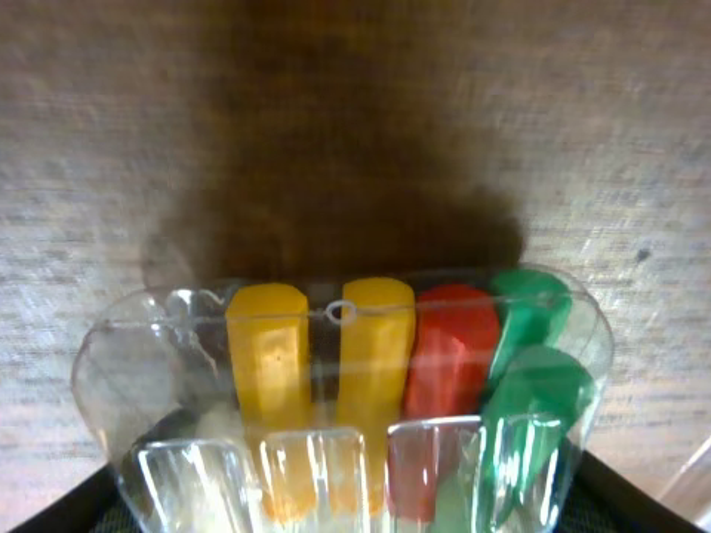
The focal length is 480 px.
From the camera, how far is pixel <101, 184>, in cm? 7
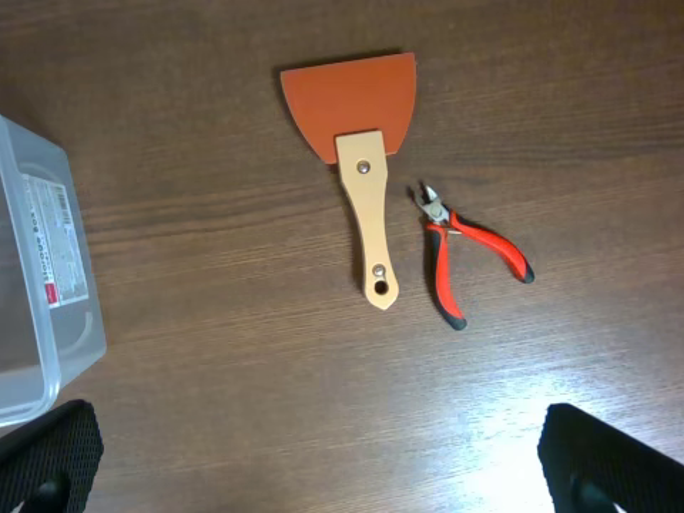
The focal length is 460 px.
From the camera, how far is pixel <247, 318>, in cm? 35
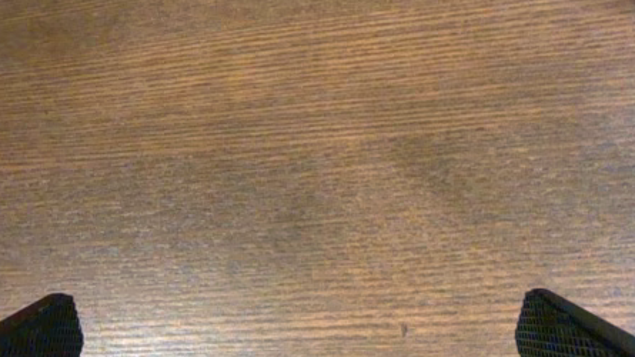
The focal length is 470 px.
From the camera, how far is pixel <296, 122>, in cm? 18
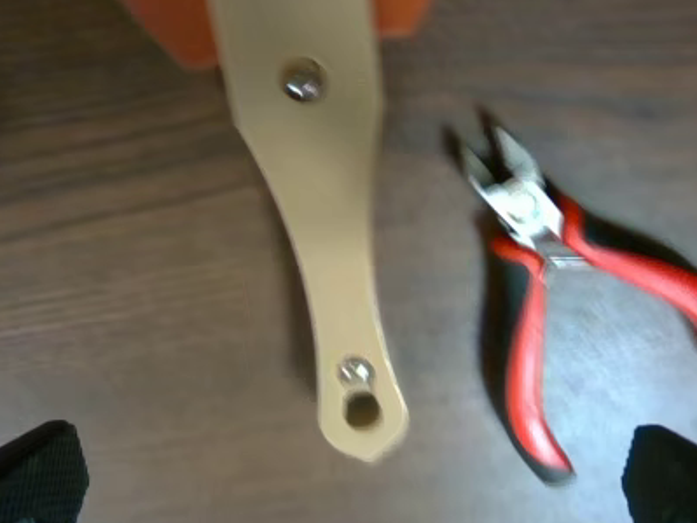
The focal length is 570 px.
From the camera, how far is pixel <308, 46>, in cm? 12
